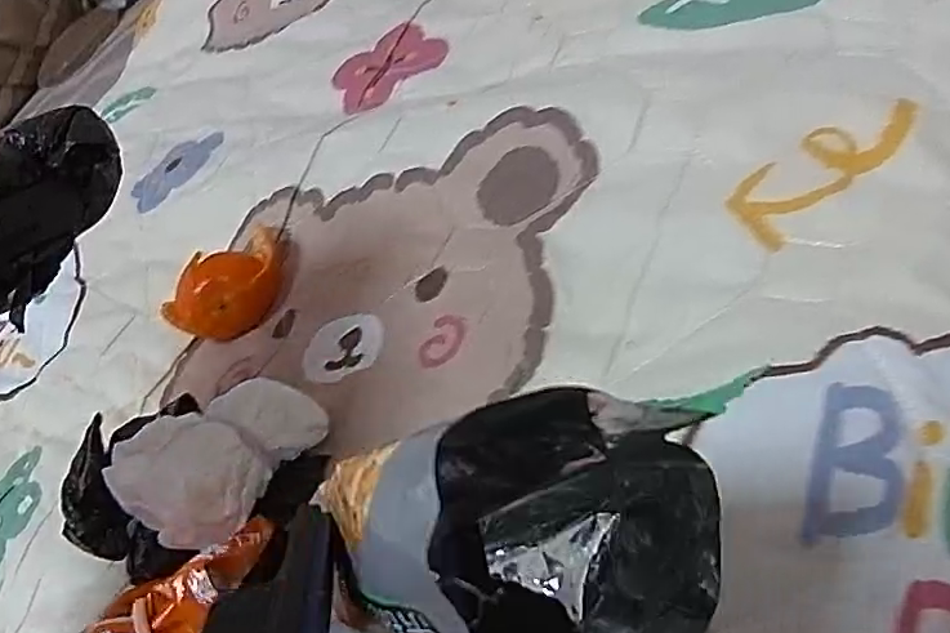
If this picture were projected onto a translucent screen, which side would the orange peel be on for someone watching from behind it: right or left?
right
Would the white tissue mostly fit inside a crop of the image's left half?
yes
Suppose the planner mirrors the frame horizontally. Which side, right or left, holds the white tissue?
right
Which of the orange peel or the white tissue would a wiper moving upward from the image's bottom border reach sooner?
the white tissue
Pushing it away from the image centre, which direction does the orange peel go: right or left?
left
